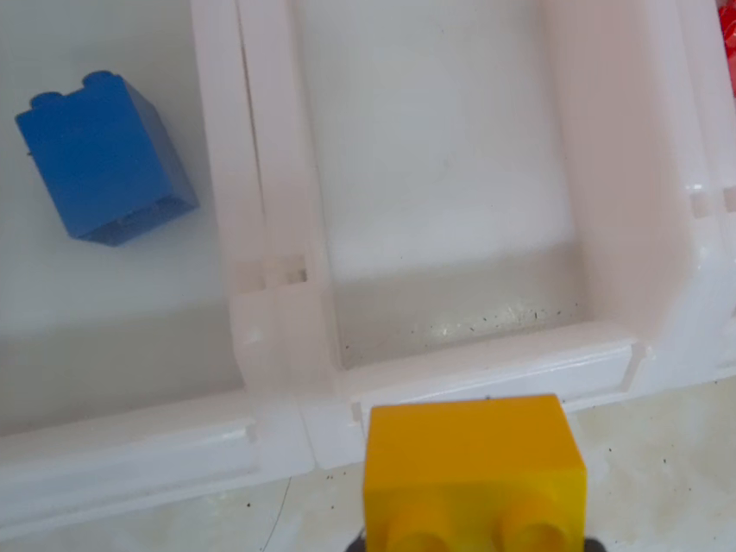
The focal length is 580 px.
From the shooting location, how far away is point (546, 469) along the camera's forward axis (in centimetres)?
7.4

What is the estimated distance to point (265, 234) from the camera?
0.146 metres

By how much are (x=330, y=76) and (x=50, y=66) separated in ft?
0.318

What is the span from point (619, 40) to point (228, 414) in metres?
0.159

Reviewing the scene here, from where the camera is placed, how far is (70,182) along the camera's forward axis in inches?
7.55

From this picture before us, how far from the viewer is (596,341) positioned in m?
0.181

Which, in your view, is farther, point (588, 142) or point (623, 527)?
point (623, 527)

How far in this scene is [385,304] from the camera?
222 millimetres

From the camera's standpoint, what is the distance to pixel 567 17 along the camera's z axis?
0.201 meters

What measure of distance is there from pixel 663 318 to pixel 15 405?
215mm

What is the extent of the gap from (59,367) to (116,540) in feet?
0.191

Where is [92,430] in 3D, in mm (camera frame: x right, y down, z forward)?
(-78, 42, 192)

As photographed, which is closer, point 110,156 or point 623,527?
point 110,156

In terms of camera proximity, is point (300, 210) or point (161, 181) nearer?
point (300, 210)

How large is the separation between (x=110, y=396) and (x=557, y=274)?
0.548 ft

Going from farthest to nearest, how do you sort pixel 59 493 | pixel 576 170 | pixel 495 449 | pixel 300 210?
pixel 576 170, pixel 59 493, pixel 300 210, pixel 495 449

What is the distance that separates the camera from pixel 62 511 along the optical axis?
18.9cm

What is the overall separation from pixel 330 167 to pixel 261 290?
89 millimetres

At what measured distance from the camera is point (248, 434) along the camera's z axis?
0.585 ft

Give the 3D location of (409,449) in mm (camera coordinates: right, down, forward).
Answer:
(6, 22, 82)

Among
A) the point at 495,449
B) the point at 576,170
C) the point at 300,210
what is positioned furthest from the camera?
the point at 576,170

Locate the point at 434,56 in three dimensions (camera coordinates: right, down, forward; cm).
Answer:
(2.7, -8.2, 22.5)

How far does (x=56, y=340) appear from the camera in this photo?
22.3 cm
